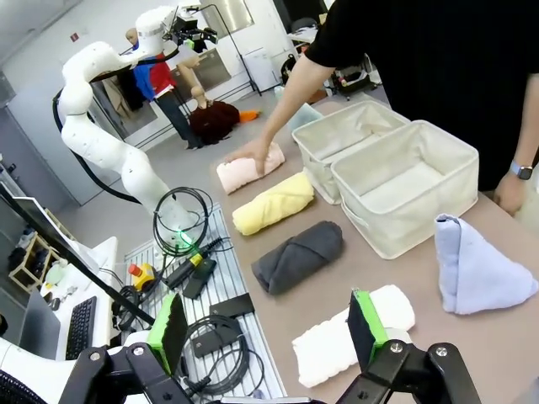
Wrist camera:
Query: When the light blue towel at (480,279) is moved to the yellow towel at (292,194), does it go right or left in the photo?
A. left
B. right
Result: A.
Query: in the picture, is the light blue towel at (480,279) down or up relative to the yellow towel at (292,194)?
A. up
B. down
Result: B.
Query: If the light blue towel at (480,279) is the reference, is the yellow towel at (292,194) farther from the camera or closer?
A. farther
B. closer
Result: A.
Query: Is the width of the yellow towel at (292,194) too great for fingers that open to 6 inches?
A. Yes
B. No
Result: B.
